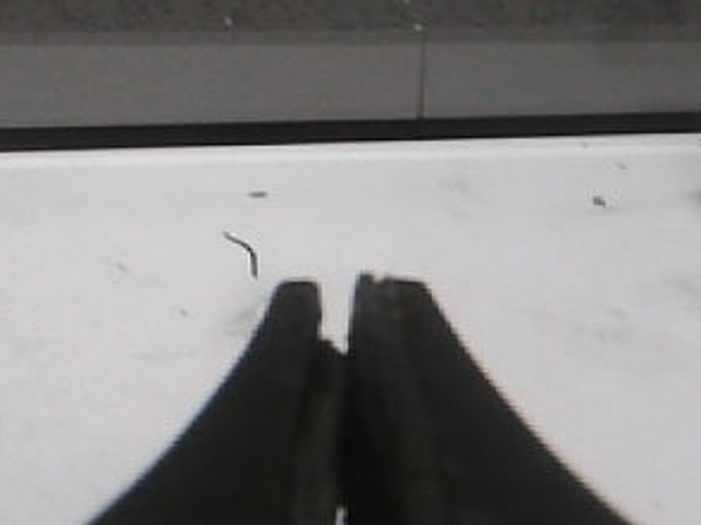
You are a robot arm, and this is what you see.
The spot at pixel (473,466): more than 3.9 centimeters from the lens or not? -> yes
